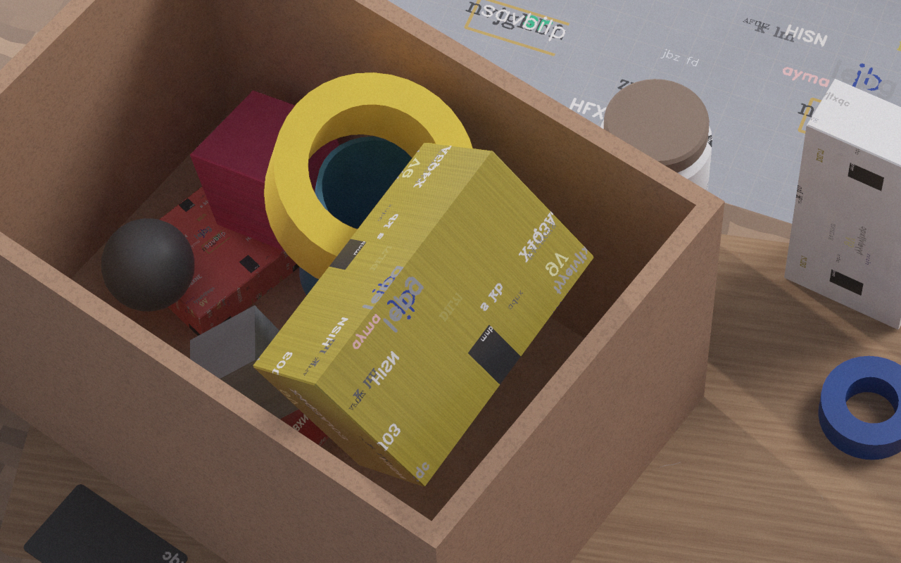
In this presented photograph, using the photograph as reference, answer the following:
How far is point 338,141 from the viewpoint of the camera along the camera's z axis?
5.692 feet

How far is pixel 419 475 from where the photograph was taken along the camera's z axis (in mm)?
1461

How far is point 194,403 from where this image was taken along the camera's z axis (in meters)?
1.48

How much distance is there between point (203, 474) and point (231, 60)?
315 millimetres

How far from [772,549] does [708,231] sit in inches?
9.10

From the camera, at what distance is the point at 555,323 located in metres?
1.72

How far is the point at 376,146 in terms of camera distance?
5.346ft

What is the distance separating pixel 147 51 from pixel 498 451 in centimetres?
39.3

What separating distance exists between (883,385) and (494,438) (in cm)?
23.8

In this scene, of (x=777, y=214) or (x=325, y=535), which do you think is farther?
(x=777, y=214)

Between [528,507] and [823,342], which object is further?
[823,342]

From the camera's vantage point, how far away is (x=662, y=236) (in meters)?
1.56

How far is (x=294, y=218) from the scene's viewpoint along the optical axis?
1525 millimetres

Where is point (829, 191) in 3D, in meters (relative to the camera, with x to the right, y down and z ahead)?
(0.224, -0.053, 1.635)

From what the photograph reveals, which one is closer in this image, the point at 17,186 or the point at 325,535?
the point at 325,535

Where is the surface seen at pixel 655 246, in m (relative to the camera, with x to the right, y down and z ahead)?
(0.116, -0.020, 1.571)

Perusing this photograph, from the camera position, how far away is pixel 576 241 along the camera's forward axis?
1.50 m
